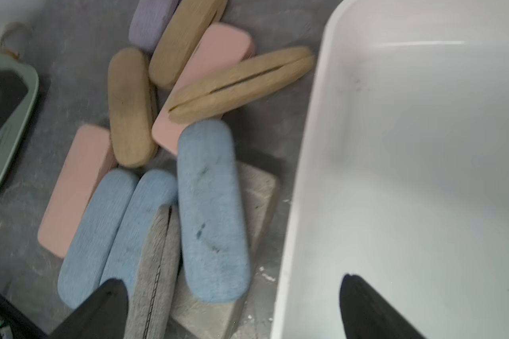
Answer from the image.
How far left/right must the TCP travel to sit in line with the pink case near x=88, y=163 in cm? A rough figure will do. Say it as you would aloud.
Left twenty centimetres.
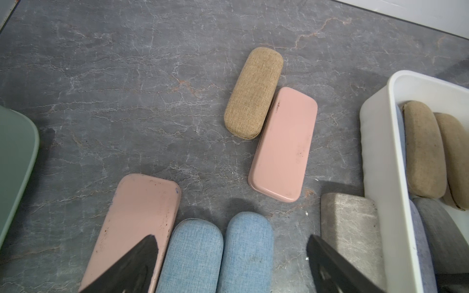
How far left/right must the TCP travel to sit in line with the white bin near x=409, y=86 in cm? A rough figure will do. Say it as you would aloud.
Right thirty centimetres.
